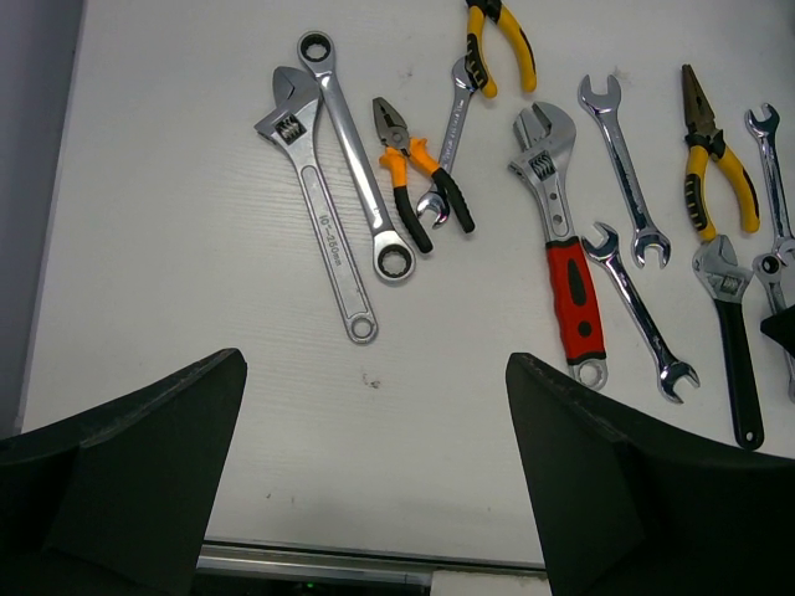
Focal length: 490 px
Operator: In this image, how far are the gripper's fingertips from the long silver adjustable wrench at column 311, row 205, in cm? Format: JSON
Robot: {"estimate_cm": 28.5}
Operator: How far is the red-handled adjustable wrench at column 562, row 236 in front of your fingers, counting only the gripper's forward direction, in cm? Format: JSON
Robot: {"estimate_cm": 22.8}
Operator: Find the left/right offset of the red-handled adjustable wrench at column 562, row 236 relative to the tips of the gripper. Give it in cm. Format: JSON Positive means right.
Robot: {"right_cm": 14.9}
